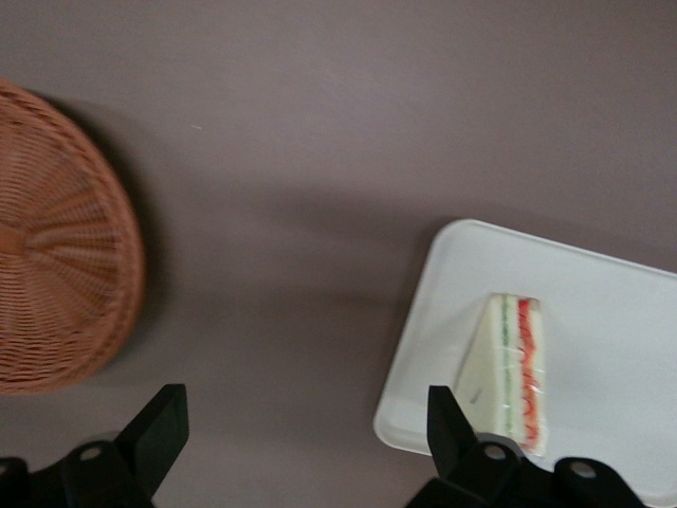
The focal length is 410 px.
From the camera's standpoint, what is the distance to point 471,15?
1.131 feet

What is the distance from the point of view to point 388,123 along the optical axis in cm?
37.0

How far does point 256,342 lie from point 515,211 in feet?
0.96

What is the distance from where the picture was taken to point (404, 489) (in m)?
0.48

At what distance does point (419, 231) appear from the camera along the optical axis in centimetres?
39.7

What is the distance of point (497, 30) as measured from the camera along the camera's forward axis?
34.7cm

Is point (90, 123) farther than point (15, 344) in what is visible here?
No

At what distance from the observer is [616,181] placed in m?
0.38

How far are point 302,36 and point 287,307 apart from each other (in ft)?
0.83

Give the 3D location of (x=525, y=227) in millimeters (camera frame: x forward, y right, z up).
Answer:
(393, 177, 31)

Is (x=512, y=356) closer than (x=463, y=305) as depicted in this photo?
Yes

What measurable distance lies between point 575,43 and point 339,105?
209mm

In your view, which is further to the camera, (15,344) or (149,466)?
(15,344)

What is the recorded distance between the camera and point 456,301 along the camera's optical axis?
0.41 meters

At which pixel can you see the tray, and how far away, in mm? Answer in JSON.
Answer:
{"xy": [614, 319], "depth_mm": 416}

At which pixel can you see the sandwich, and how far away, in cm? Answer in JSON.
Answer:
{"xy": [507, 364], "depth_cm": 37.0}

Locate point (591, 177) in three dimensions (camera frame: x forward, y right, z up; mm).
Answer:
(379, 233, 76)

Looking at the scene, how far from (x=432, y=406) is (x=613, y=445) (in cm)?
45.2

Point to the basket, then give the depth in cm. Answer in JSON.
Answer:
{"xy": [53, 243], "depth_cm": 39.3}

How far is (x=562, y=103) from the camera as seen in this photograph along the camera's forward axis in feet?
1.19
